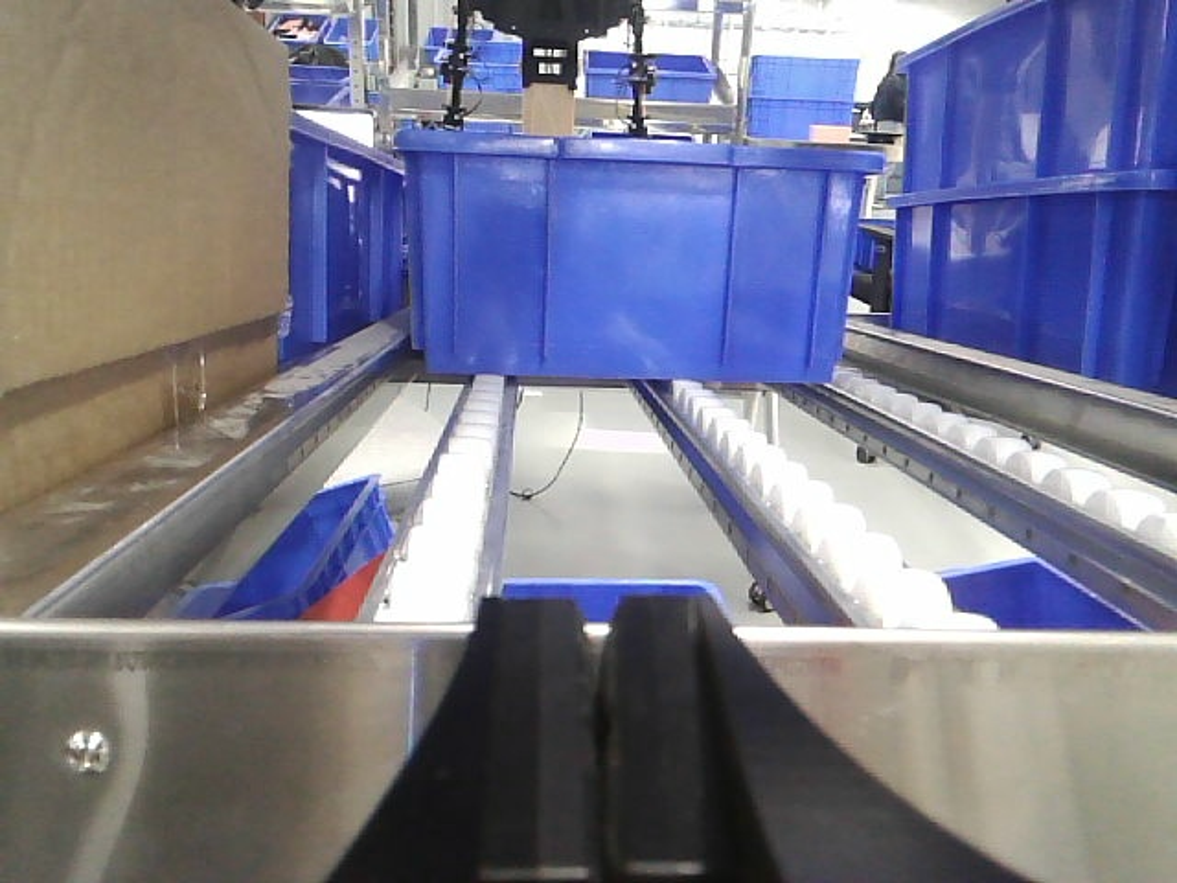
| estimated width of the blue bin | 7 in |
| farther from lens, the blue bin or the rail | the blue bin |
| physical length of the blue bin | 13 in |
